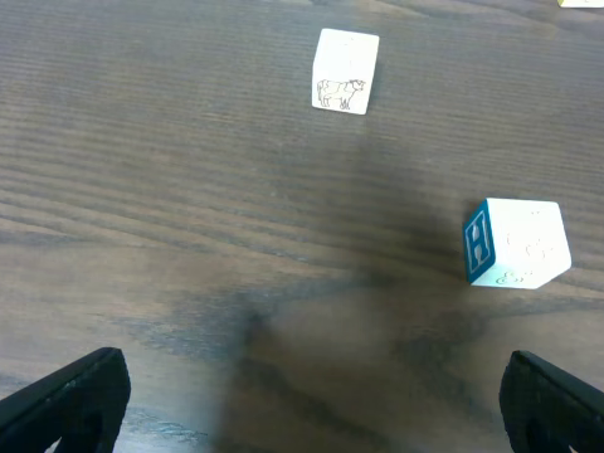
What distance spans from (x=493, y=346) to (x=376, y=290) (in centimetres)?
5.6

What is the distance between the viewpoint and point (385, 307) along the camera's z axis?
0.600ft

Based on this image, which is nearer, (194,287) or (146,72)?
(194,287)

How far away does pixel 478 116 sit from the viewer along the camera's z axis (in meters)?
0.229

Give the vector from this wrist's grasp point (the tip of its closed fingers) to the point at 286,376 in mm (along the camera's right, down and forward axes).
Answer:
(-8, 29, 76)

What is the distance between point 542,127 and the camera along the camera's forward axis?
226 mm

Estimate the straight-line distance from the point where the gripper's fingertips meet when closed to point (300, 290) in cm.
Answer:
9.1

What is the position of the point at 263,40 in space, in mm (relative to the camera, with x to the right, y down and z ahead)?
(-23, -114, 251)

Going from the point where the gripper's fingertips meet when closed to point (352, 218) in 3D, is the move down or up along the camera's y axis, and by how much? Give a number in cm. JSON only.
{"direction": "up", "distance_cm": 3.8}

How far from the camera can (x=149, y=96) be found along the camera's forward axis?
0.762 feet

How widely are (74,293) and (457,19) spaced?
0.273 m

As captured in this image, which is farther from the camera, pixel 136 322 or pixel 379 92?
pixel 379 92

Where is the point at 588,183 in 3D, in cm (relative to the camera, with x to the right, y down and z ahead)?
(15.2, -2.3, 21.1)

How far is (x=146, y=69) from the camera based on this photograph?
0.788 feet

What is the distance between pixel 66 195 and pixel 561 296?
9.62 inches

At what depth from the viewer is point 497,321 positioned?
181 mm

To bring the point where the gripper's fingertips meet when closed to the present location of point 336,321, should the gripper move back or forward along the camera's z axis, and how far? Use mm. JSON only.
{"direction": "forward", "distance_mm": 85}

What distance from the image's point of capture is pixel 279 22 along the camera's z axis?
0.258m

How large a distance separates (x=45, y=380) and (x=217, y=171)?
14.8 cm

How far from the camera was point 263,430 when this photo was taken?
6.41 inches

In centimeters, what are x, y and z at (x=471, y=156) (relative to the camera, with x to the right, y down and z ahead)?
(9.1, -3.7, 21.7)

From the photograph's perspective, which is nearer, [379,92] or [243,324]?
[243,324]

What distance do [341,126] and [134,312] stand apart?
0.140m

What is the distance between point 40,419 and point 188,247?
0.129 m

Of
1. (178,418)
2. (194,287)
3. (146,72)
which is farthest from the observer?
(146,72)

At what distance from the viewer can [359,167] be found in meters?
0.213

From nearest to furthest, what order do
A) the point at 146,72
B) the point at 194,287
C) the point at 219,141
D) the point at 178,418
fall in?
the point at 178,418 < the point at 194,287 < the point at 219,141 < the point at 146,72
